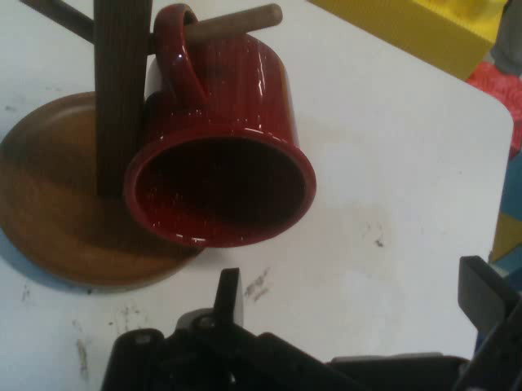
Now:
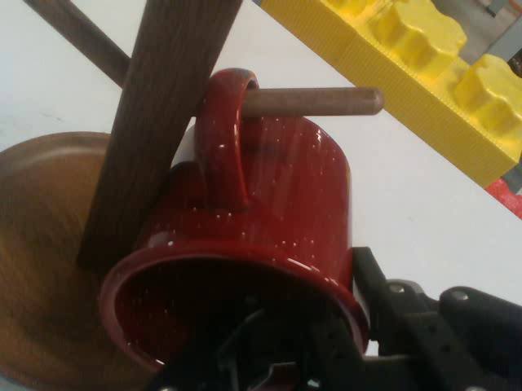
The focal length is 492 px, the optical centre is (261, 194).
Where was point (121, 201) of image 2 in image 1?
[113, 133]
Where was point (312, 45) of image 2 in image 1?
out of view
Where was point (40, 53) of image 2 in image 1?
[30, 36]
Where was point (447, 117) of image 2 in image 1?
[420, 14]
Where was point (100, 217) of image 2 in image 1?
[102, 149]
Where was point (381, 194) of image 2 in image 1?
[347, 96]
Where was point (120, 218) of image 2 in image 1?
[117, 148]
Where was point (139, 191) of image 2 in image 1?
[123, 122]
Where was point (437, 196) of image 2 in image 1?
[400, 88]
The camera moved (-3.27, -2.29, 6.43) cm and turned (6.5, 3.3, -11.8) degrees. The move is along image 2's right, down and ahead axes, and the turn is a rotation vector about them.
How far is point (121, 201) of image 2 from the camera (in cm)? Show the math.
Same point in image 1: (113, 133)
Lens distortion: small
Without the rotation = (113, 133) rotated by (-6.5, -3.3, 11.8) degrees = (94, 156)
Parallax in y = 156 - 201 = -45 px
Pixels from centre = 156 - 194 = -38 px
Depth = (focal length · move down - pixels from centre · move ahead) / parallax = (492 · (-2.29) - (-38) · 6.43) / (-45) = (-1126.68 - (-244.34)) / (-45) = -882.34 / (-45) = 19.6 cm
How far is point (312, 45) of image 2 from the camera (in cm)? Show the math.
Same point in image 1: out of view, so can't triangulate
Depth by eye ≈ 76.3 cm
